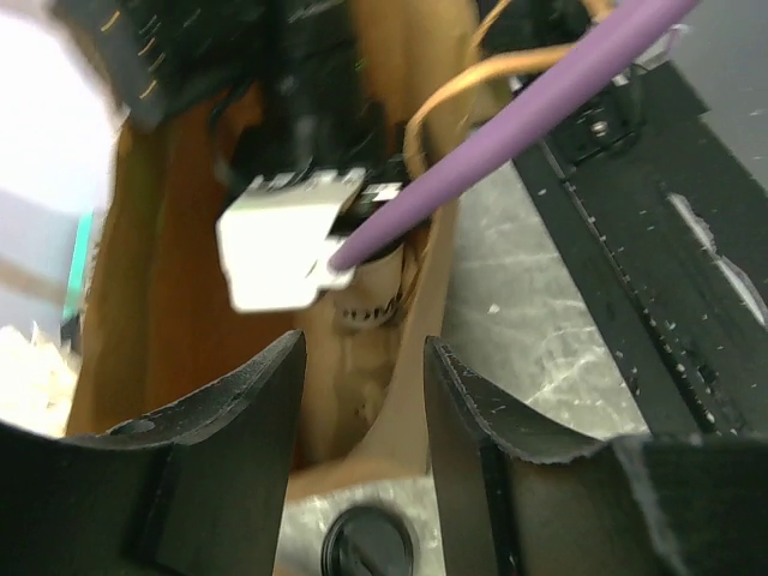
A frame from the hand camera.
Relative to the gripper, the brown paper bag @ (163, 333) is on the left.
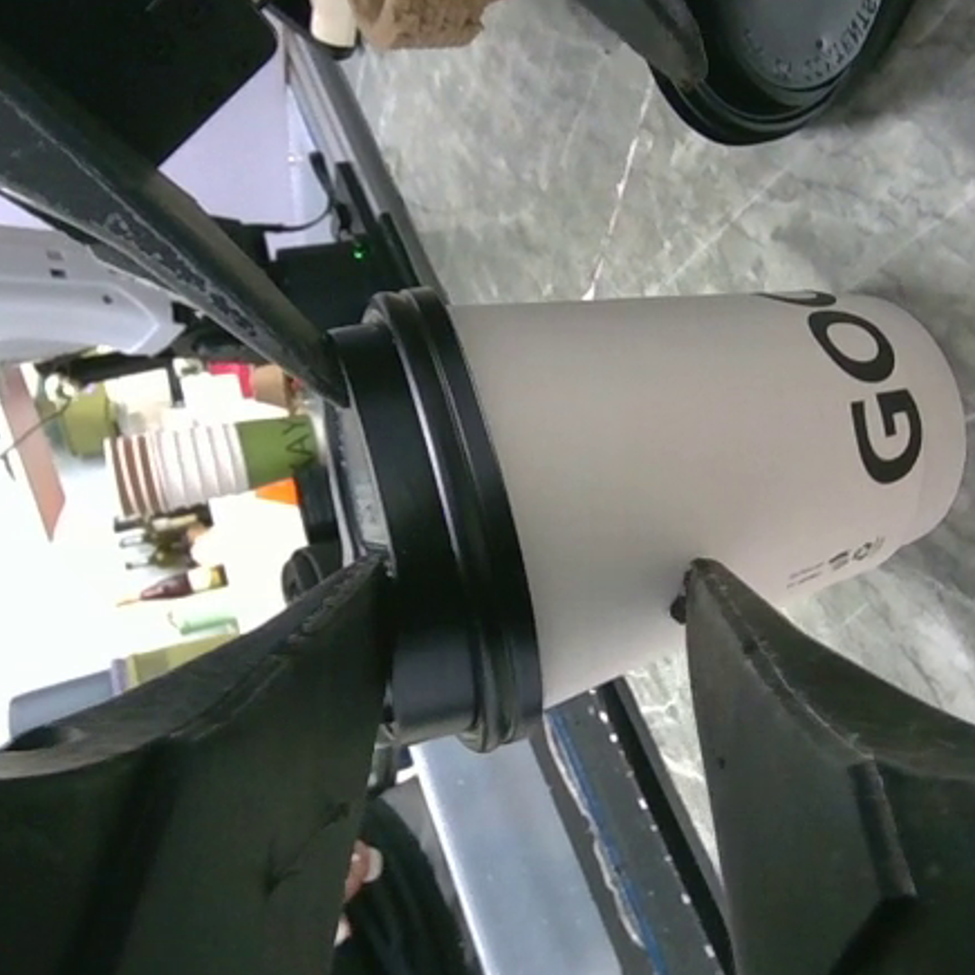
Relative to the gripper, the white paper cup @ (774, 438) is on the right.
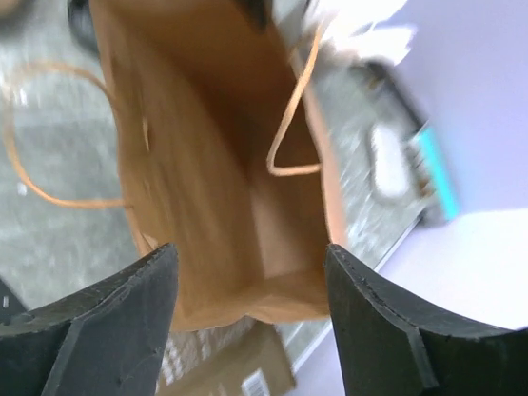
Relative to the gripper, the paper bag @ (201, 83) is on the left.
